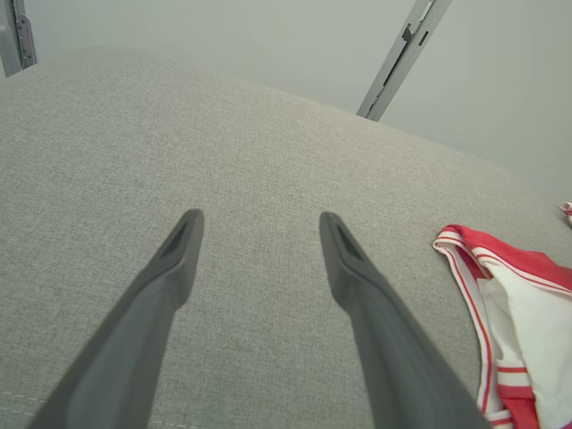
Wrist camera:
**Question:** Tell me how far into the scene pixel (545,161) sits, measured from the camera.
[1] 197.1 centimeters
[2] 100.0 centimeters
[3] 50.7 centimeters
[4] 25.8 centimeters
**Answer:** [2] 100.0 centimeters

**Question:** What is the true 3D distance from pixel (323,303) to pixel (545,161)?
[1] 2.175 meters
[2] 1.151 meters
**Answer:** [2] 1.151 meters

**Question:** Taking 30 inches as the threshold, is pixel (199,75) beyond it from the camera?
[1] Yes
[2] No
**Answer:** [2] No

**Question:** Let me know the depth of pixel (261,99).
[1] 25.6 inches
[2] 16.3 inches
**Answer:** [2] 16.3 inches

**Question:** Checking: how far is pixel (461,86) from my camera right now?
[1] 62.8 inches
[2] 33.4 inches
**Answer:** [2] 33.4 inches

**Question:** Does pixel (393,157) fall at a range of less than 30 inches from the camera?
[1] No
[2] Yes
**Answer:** [2] Yes

